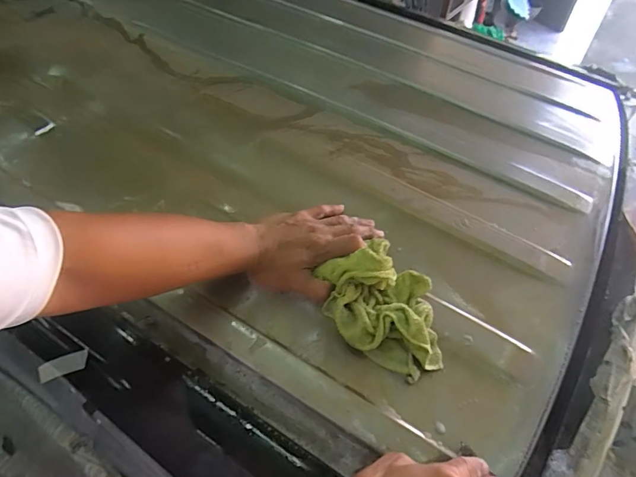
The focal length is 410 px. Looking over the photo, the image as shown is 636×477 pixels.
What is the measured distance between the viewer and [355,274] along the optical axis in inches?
17.44

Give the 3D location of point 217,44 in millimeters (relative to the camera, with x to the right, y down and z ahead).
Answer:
(-250, -483, 1029)

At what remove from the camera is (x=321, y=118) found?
703 millimetres

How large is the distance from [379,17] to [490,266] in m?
0.846

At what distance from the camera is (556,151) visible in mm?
717

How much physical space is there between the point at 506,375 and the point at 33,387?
51.6 cm

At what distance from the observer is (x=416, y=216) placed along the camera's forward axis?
585 mm

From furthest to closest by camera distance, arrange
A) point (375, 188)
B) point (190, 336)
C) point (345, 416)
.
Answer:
1. point (375, 188)
2. point (190, 336)
3. point (345, 416)

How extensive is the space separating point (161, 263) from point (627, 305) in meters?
0.550

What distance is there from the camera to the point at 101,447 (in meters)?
0.420

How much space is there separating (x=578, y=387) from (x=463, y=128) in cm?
45.3

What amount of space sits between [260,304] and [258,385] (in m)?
0.091

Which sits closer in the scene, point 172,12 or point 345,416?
point 345,416

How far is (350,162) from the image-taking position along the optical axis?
0.637 m

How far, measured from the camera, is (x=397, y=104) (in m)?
0.770

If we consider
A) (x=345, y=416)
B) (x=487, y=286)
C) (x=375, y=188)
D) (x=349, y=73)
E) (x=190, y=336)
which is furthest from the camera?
(x=349, y=73)

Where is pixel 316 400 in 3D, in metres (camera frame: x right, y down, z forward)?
(-0.002, 0.167, 0.426)

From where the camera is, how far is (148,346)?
1.493 feet

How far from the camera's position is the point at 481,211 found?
593 mm

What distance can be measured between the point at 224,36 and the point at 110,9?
0.945ft

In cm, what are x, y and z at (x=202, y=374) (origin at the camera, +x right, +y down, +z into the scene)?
(-12.4, 14.5, 44.3)

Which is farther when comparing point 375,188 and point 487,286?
point 375,188

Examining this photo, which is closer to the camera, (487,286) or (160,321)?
(160,321)
